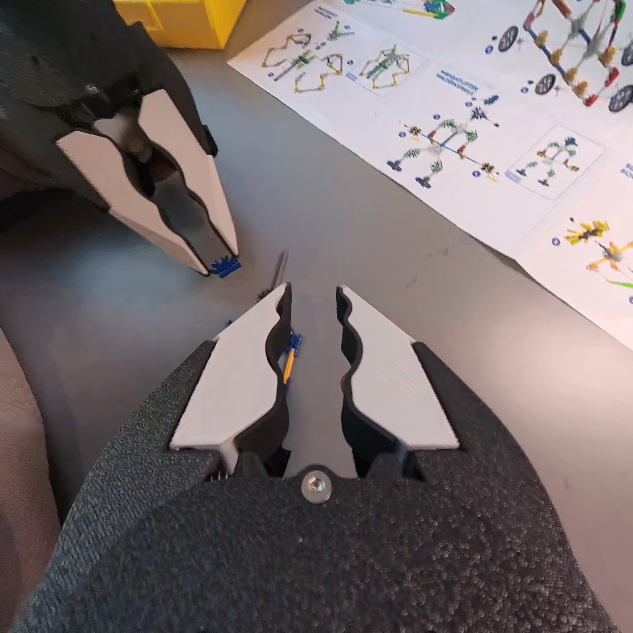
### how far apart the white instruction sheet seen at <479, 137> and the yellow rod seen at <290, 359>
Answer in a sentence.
The actual distance between the white instruction sheet seen at <479, 137> and the yellow rod seen at <290, 359> is close to 26.1 centimeters.

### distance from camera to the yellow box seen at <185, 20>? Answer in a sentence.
The estimated depth of the yellow box seen at <185, 20> from the camera is 28.7 centimeters.

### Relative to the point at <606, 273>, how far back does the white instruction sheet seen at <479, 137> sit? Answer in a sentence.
The white instruction sheet seen at <479, 137> is farther from the camera than the point at <606, 273> by 4.9 centimeters.

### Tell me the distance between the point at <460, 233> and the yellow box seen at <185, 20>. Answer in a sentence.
The distance separating the point at <460, 233> and the yellow box seen at <185, 20> is roughly 36.8 centimeters.

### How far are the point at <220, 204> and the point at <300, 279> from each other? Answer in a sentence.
The direct distance between the point at <220, 204> and the point at <300, 279> works out to 7.8 centimeters.

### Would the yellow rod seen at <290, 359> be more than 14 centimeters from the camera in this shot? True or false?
true

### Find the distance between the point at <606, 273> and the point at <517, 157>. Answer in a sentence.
A string stretched from the point at <606, 273> to the point at <517, 157> would measure 12.0 centimeters.

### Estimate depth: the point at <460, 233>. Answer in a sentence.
The point at <460, 233> lies at roughly 21.4 centimeters from the camera.

